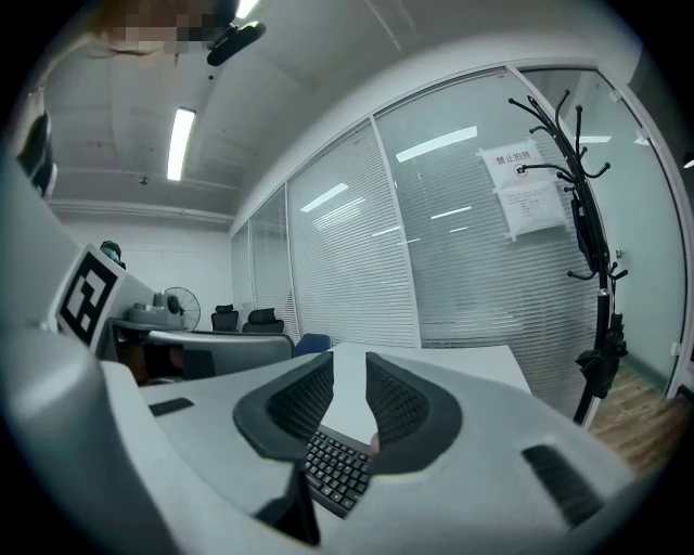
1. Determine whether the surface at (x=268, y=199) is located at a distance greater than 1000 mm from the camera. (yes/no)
Yes
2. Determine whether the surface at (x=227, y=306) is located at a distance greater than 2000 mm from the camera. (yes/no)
Yes
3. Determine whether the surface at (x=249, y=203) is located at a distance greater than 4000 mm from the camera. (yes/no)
No
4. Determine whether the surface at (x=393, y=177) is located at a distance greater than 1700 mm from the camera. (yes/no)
No
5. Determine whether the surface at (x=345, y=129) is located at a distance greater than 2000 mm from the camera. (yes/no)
No
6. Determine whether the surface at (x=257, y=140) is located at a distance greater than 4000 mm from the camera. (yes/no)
No
